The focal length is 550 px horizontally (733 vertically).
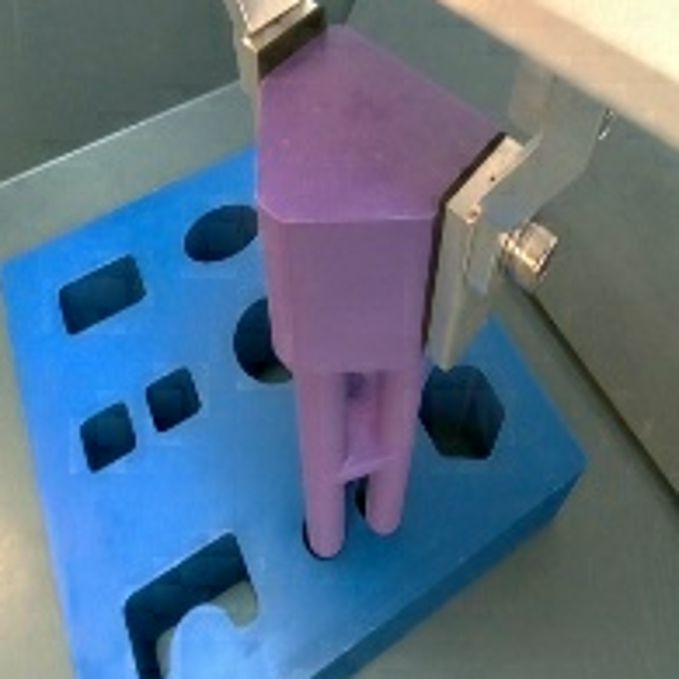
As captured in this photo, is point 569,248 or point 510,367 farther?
point 569,248

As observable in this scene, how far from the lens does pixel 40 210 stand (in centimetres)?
39.1

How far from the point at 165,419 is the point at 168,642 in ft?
0.269

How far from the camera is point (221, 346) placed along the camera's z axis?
276mm

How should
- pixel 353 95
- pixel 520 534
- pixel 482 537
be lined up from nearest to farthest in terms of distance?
pixel 353 95, pixel 482 537, pixel 520 534

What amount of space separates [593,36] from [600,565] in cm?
26.0

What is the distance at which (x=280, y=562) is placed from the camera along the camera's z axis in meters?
0.226

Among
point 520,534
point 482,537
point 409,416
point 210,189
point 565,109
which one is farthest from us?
point 210,189

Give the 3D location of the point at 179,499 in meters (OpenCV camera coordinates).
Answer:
(-0.071, 0.053, 0.238)

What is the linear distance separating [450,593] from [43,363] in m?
0.217

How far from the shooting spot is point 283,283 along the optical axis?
4.64 inches

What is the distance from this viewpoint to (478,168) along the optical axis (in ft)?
0.349

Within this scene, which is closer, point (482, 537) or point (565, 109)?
point (565, 109)

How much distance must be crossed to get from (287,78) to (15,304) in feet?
0.734

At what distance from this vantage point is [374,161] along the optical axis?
4.51 inches

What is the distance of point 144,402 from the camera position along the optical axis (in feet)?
0.855

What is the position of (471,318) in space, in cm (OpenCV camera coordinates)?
(3.0, -0.4, 12.4)

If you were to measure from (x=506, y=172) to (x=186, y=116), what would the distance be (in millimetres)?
385

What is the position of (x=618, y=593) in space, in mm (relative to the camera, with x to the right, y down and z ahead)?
(141, 96, 270)

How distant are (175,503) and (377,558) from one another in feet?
0.297

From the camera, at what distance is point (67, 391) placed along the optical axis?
0.262m

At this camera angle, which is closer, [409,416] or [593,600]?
[409,416]

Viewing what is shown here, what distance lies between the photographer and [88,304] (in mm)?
306
